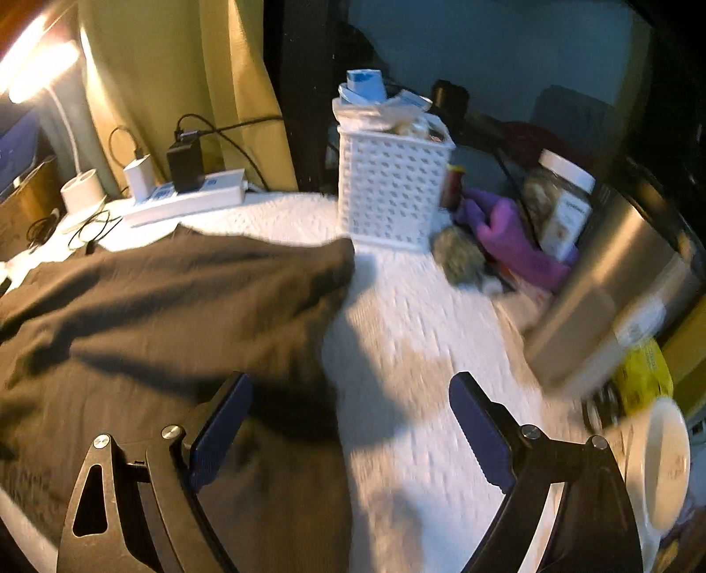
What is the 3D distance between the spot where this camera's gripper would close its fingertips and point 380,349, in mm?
65

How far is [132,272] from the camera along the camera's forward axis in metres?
0.21

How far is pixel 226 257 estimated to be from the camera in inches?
8.98

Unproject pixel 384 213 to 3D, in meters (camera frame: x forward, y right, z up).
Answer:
(0.241, 0.031, 0.081)

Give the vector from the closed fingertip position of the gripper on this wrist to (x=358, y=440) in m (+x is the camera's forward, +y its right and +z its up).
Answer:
(0.018, 0.003, -0.049)

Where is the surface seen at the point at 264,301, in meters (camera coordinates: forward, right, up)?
(0.190, -0.063, -0.002)

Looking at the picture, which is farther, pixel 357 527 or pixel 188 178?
pixel 188 178

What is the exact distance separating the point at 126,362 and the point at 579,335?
0.32m

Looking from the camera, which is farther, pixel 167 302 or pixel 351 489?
pixel 167 302

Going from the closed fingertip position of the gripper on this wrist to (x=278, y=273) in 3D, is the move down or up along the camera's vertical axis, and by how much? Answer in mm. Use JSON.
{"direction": "up", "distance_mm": 57}

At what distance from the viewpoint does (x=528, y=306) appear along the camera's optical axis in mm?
209

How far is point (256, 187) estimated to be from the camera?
0.34m

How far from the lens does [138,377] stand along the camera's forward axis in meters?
0.15

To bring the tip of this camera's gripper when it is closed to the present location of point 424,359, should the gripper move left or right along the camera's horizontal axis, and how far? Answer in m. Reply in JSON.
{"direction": "right", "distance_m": 0.052}

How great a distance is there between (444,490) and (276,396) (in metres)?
0.12

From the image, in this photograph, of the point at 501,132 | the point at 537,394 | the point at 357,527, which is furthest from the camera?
the point at 501,132

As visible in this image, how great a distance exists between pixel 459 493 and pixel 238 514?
5.08 inches

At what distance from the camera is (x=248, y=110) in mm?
239

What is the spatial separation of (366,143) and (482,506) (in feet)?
0.91

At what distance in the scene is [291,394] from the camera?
0.506 feet

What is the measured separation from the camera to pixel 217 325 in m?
0.18

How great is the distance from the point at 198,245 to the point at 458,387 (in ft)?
0.83

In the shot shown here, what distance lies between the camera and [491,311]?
0.22 meters

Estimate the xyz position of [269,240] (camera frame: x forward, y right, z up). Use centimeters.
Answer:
(26.8, -8.5, 6.1)

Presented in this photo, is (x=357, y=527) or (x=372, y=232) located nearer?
(x=357, y=527)

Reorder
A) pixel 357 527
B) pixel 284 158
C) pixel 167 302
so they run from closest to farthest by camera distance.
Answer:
pixel 357 527
pixel 167 302
pixel 284 158

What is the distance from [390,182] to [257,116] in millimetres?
182
